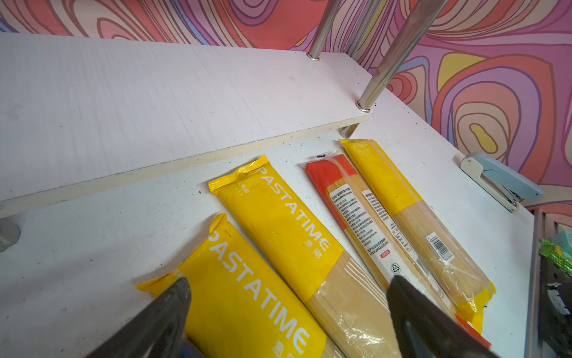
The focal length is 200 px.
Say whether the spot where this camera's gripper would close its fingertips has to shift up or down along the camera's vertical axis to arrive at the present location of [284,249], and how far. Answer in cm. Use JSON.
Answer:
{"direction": "down", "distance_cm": 2.2}

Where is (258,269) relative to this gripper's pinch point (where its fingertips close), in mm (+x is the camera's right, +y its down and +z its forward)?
(-27, 34, 98)

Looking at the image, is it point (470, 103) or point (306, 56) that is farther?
point (470, 103)

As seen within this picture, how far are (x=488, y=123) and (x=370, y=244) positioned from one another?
1.915 feet

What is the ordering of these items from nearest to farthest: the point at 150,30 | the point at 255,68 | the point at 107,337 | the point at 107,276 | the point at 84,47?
the point at 107,337
the point at 107,276
the point at 84,47
the point at 255,68
the point at 150,30

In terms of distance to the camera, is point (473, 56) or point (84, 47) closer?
point (84, 47)

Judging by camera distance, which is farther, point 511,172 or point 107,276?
point 511,172

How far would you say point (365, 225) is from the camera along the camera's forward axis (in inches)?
10.31

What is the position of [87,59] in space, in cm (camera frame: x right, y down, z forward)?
(-21.8, -11.7, 21.7)

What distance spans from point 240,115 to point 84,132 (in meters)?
0.14

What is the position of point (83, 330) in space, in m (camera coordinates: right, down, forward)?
(-0.155, 0.109, 0.151)

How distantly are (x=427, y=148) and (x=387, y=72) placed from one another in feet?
0.96

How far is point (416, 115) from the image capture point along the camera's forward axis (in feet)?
2.02

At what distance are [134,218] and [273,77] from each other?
0.869 ft

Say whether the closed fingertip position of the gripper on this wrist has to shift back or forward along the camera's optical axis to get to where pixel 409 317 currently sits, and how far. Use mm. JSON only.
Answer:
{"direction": "back", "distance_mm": 20}

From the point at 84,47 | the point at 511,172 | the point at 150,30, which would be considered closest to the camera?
the point at 84,47

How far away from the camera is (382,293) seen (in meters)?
0.22

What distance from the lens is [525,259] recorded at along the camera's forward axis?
384 mm

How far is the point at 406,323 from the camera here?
7.6 cm

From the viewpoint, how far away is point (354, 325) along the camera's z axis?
0.18 m

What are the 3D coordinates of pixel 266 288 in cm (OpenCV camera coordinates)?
(-2.0, 9.7, 18.4)

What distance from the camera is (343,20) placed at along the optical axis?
67.8cm

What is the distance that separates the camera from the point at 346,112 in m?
0.34

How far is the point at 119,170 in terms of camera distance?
162 mm

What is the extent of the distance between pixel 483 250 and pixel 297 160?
36.8 centimetres

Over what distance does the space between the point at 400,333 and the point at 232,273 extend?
0.14 meters

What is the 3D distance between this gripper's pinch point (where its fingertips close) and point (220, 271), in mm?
106
